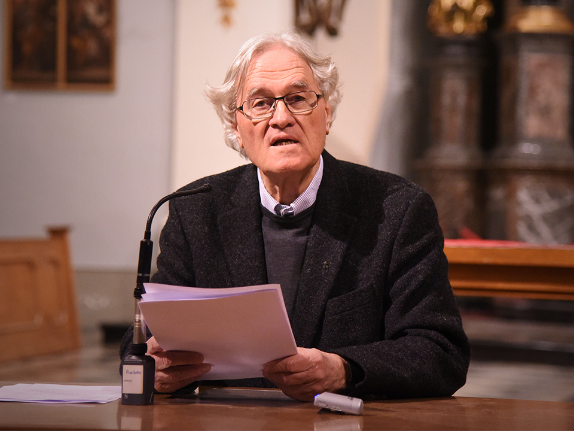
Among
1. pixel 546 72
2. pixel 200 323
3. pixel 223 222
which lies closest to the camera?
pixel 200 323

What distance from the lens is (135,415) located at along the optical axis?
3145 millimetres

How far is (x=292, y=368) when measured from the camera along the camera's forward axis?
336 cm

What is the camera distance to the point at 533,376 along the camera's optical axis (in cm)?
1207

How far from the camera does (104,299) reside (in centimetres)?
1746

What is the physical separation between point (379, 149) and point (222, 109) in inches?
534

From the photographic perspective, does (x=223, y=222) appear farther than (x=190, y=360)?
Yes

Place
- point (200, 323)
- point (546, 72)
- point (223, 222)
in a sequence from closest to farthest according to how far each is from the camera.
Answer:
point (200, 323), point (223, 222), point (546, 72)

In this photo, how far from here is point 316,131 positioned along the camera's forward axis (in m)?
4.47

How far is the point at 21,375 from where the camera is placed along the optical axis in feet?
37.6

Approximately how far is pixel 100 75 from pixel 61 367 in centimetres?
602

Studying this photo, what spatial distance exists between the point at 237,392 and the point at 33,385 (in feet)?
1.50

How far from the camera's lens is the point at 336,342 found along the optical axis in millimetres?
4221

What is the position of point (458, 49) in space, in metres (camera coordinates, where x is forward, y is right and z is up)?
(18.33, 1.87, 1.80)

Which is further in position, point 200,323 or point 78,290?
point 78,290

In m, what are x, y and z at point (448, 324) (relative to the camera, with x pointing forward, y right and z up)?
(4.02, 0.39, -0.26)

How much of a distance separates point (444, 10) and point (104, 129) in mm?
3864

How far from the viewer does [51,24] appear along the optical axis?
17.9 m

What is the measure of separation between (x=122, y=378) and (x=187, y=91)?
45.4 feet

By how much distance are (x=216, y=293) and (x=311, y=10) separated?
1345 centimetres

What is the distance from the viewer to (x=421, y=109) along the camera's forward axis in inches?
774

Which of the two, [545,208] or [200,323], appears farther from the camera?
[545,208]

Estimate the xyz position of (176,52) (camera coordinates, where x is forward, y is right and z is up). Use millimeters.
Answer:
(17040, -1114, 1645)
